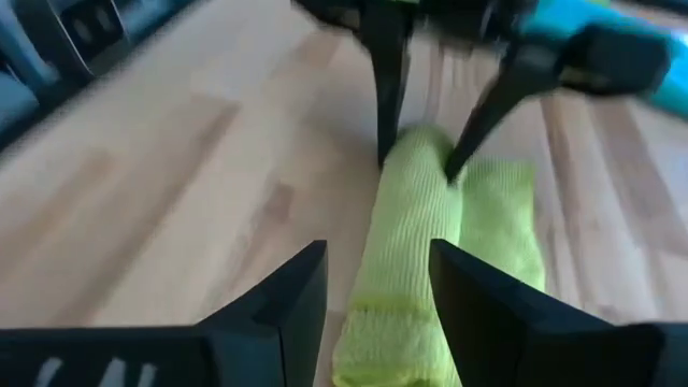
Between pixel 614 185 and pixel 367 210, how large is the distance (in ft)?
0.63

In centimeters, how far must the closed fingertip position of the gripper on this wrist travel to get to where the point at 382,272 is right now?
4.9

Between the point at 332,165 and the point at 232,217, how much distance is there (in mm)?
68

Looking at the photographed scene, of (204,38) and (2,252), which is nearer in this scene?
(2,252)

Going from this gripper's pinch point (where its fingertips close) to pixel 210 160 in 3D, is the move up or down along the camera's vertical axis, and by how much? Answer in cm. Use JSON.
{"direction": "up", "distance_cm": 3.8}

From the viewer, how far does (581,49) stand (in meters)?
0.18

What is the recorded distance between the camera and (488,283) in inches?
2.91

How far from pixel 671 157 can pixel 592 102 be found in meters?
0.08

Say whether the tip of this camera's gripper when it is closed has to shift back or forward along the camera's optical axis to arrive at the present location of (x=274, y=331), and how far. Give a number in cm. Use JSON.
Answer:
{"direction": "back", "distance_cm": 5.3}

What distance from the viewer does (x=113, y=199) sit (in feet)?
0.57

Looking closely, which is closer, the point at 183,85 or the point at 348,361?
the point at 348,361

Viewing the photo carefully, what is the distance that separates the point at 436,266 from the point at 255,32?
0.881ft

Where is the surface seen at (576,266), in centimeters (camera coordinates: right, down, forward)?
(13.4, 4.1, 20.0)

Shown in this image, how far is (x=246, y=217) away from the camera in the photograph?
7.13 inches

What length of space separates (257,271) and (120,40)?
0.21 meters

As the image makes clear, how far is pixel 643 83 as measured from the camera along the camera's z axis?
17.6 centimetres

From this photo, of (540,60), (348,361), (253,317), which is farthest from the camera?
(540,60)

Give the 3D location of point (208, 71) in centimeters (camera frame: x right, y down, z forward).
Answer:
(-9.9, -8.8, 24.9)

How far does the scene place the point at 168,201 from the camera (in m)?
0.18

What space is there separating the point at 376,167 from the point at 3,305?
0.611 feet

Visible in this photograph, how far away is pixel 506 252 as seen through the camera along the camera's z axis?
190mm

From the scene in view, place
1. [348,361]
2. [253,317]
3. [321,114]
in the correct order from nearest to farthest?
[253,317] < [348,361] < [321,114]

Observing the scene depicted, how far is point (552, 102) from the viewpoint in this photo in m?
0.31

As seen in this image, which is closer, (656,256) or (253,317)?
(253,317)

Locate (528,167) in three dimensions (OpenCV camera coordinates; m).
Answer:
(0.127, -0.019, 0.241)

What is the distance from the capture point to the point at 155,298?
0.488 feet

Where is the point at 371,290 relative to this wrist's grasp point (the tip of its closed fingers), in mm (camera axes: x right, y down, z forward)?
(1, 23, 42)
